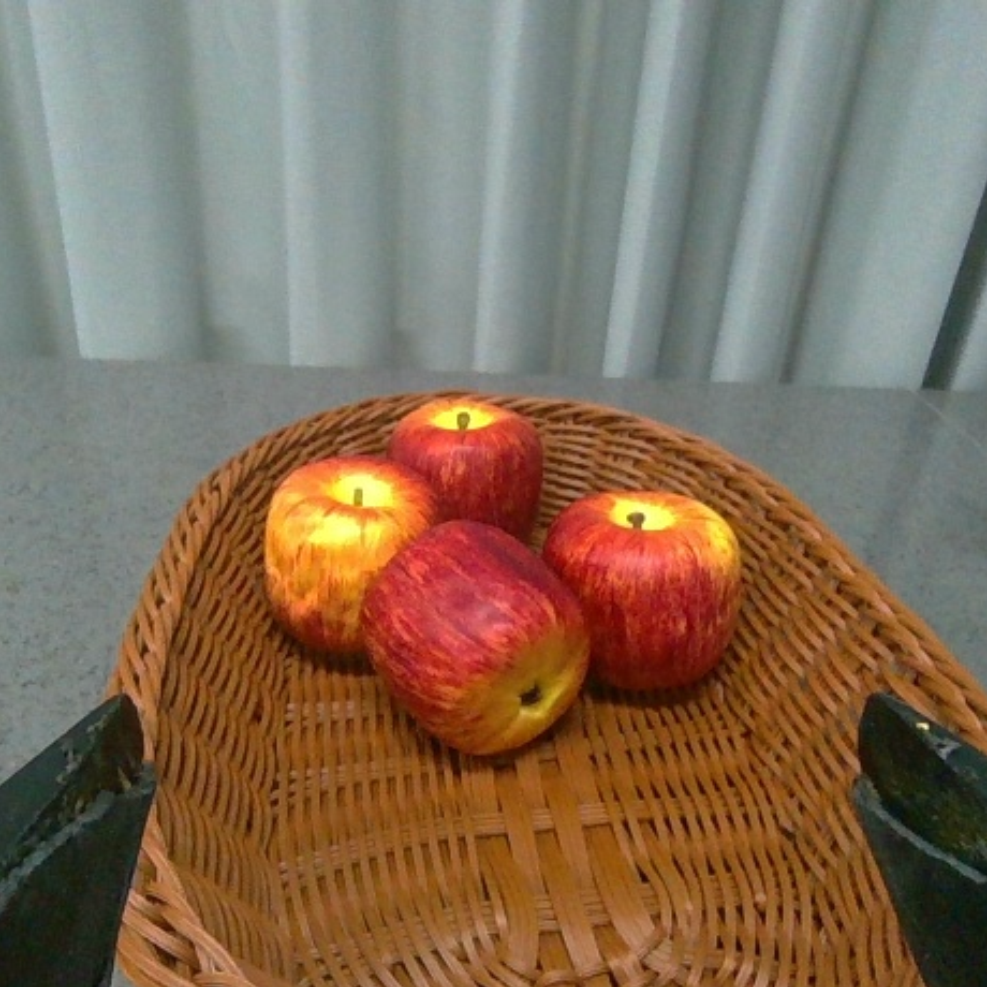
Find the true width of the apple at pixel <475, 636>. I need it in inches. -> ~2.9 in.
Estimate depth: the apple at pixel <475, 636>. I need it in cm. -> ~25.3 cm.
